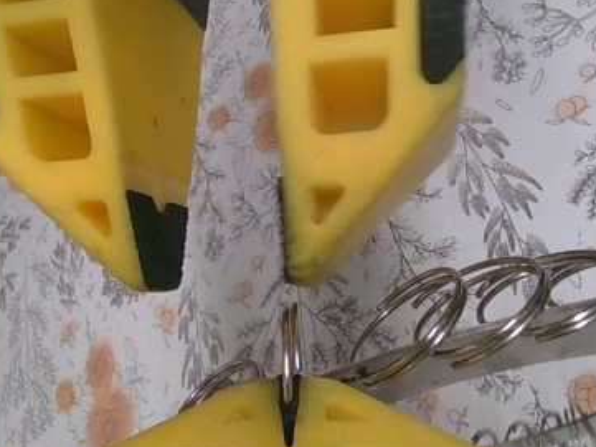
Operator: Which one's nearer, the spot at column 530, row 22 or the spot at column 22, row 5? Reply in plain English.
Robot: Of the spot at column 530, row 22 and the spot at column 22, row 5, the one in front from the camera's view is the spot at column 22, row 5.
Operator: Which one's nearer, the spot at column 411, row 216 or the spot at column 136, row 27? Reply in plain English.
Robot: Of the spot at column 411, row 216 and the spot at column 136, row 27, the one in front from the camera's view is the spot at column 136, row 27.
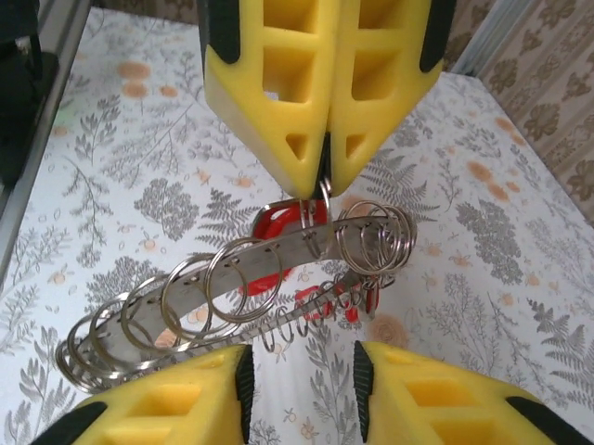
Operator: Which one's nearer, the spot at column 467, row 115 or the spot at column 170, row 253? Reply in plain English.
Robot: Of the spot at column 467, row 115 and the spot at column 170, row 253, the one in front from the camera's view is the spot at column 170, row 253.
Operator: Which one's nearer, the spot at column 146, row 411 or the spot at column 21, row 325? Reply in plain English.
Robot: Of the spot at column 146, row 411 and the spot at column 21, row 325, the one in front from the camera's view is the spot at column 146, row 411.
